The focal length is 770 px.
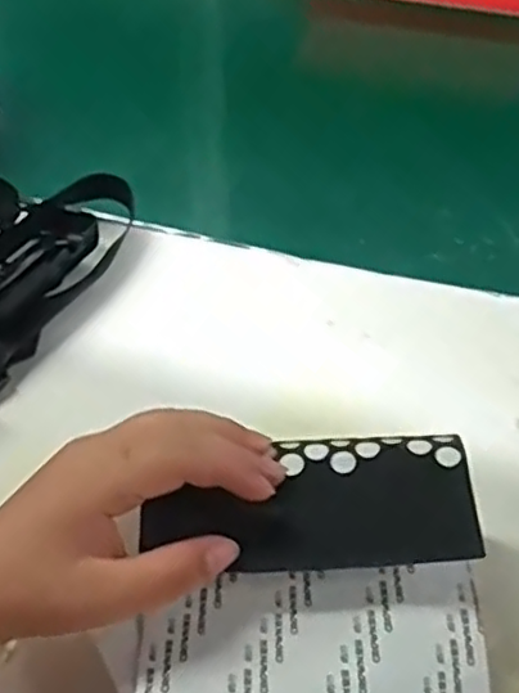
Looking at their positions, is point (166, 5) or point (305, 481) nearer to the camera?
point (305, 481)

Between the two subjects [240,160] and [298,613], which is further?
[240,160]

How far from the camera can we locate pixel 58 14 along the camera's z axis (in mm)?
869

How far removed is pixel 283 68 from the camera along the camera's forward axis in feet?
3.005

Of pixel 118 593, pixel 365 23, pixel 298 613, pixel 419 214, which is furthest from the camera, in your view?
pixel 419 214

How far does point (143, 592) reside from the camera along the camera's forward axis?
0.271m

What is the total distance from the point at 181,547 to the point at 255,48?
746mm

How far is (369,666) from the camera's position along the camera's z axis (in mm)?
283

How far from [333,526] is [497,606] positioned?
95mm

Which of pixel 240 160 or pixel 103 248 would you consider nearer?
pixel 103 248

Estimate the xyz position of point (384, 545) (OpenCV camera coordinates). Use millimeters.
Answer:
(49, 79, 296)

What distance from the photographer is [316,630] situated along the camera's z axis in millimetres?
295

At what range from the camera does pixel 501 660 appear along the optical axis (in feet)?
1.041

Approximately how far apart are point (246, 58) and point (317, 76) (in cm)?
8.5

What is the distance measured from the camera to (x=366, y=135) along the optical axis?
36.84 inches

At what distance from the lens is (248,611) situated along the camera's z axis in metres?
0.303

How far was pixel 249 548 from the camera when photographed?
29.6 centimetres

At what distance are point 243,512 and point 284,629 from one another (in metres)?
0.049

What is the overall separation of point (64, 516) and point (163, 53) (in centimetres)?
74.7

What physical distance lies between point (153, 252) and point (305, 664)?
0.974 feet

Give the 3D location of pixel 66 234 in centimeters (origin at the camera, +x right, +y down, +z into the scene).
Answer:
(-12.6, -7.2, 50.7)

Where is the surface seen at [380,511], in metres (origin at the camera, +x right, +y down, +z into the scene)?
(0.049, 0.066, 0.304)

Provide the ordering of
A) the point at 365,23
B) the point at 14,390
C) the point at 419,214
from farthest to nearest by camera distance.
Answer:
the point at 419,214 → the point at 365,23 → the point at 14,390
